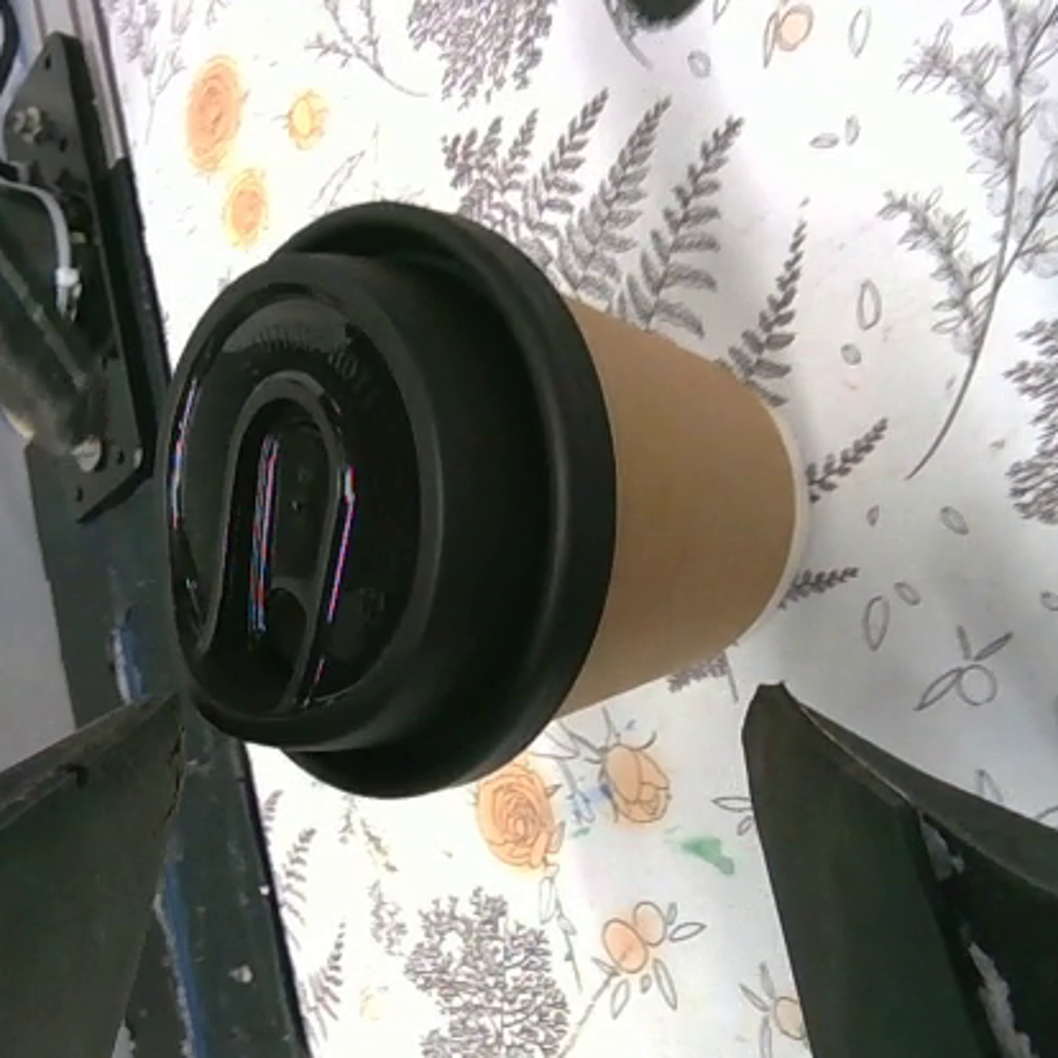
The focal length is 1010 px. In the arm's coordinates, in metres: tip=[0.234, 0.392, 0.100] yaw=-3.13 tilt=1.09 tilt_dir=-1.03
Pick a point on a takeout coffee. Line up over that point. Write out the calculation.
Takeout coffee: at (468, 507)
Where the gripper would land: (464, 717)
Error right in the image: about 0.020 m
Error up in the image: about 0.029 m
Image right, in the arm's axes = (cos(yaw), sin(yaw)) = (cos(-3.13), sin(-3.13)) = (-1.000, -0.012)
Image up, in the arm's axes = (-sin(yaw), cos(yaw)) = (0.012, -1.000)
Move = error right * image right + error up * image up = 0.020 * (-1.000, -0.012) + 0.029 * (0.012, -1.000) = (-0.020, -0.029) m
Goal = tip + move = (0.234, 0.392) + (-0.020, -0.029) = (0.214, 0.363) m
Distance to move = sqrt((-0.020)^2 + (-0.029)^2) = 0.035 m
Lined up already (within 0.02 m)? 0.035 >= 0.02, so no
